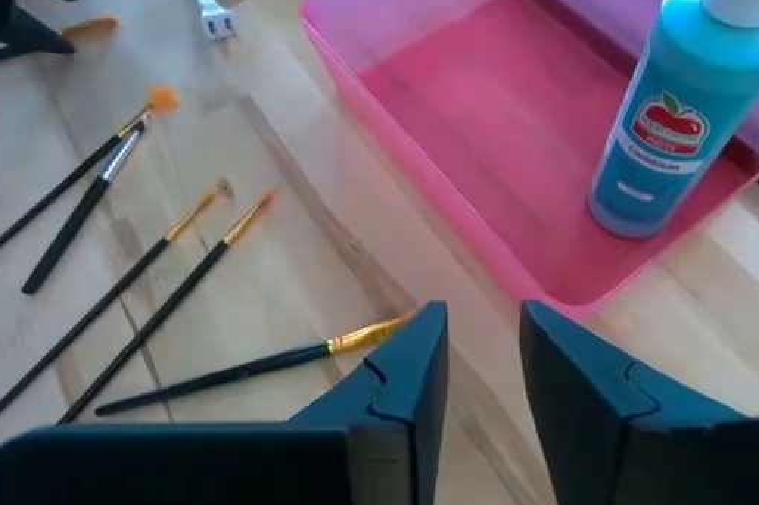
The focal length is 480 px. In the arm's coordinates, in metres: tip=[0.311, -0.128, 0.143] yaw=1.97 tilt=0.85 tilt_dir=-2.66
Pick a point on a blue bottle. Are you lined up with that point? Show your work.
Blue bottle: at (691, 114)
Spot straight below the gripper: (495, 420)
Offset right in the picture: about 0.081 m
Offset up in the picture: about 0.100 m
Picture right, in the arm's axes = (cos(yaw), sin(yaw)) = (cos(1.97), sin(1.97)) = (-0.389, 0.921)
Picture up, in the arm's axes = (-sin(yaw), cos(yaw)) = (-0.921, -0.389)
Move = offset right * picture right + offset up * picture up = 0.081 * (-0.389, 0.921) + 0.100 * (-0.921, -0.389) = (-0.124, 0.036) m
New position = tip + move = (0.311, -0.128) + (-0.124, 0.036) = (0.187, -0.092) m
Length of the move = sqrt((-0.124)^2 + 0.036^2) = 0.129 m
Lined up (within 0.02 m)? 0.129 >= 0.02, so no
